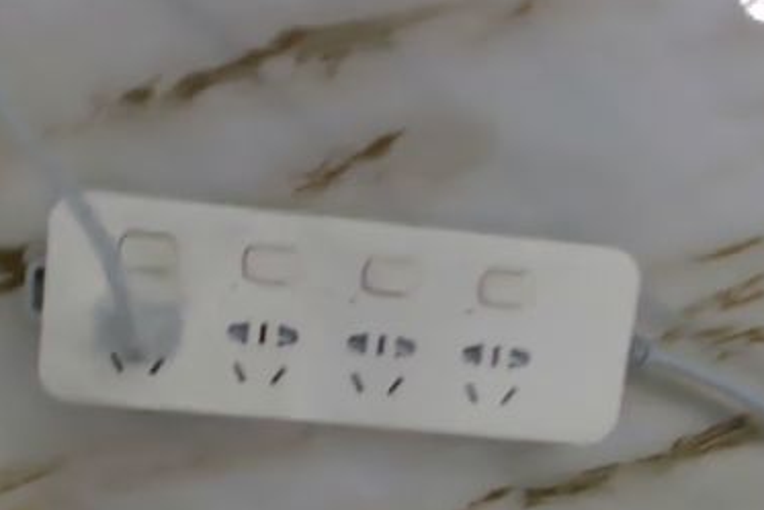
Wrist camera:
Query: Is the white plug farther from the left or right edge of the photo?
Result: right
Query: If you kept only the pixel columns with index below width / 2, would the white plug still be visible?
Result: yes
